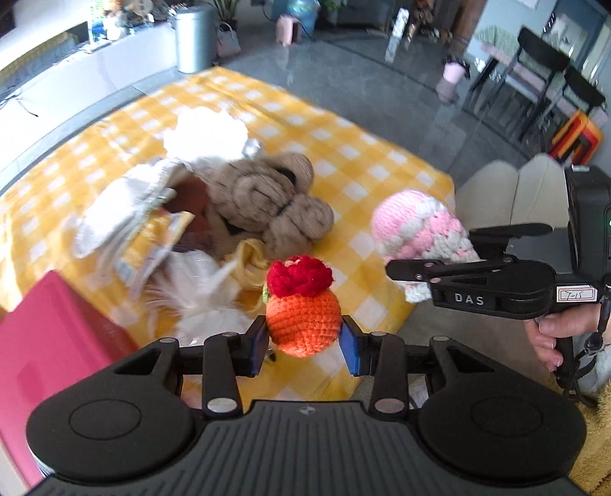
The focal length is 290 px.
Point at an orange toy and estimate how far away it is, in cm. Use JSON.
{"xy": [302, 312], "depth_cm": 12.6}
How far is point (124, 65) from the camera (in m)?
1.07
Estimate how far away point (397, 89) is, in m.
1.53
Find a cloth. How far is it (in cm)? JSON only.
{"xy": [359, 169], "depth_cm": 39.7}
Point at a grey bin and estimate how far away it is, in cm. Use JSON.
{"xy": [194, 24], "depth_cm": 105.7}
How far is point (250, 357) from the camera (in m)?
0.10
